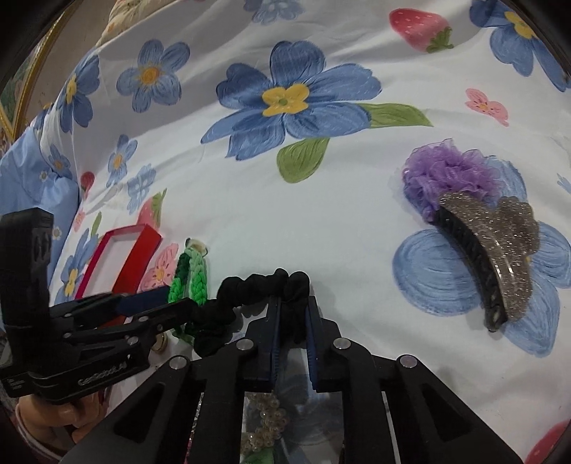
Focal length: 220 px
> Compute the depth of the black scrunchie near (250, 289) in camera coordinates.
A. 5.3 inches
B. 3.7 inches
A
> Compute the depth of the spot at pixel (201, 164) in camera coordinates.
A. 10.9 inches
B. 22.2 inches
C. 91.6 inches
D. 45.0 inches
A
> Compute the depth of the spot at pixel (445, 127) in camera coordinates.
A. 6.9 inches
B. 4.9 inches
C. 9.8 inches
A
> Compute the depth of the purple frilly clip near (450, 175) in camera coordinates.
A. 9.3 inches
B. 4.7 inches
B
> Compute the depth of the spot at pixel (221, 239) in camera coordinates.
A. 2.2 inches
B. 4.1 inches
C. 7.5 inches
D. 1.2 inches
C
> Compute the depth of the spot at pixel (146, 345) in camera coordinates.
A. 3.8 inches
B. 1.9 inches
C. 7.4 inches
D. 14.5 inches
A
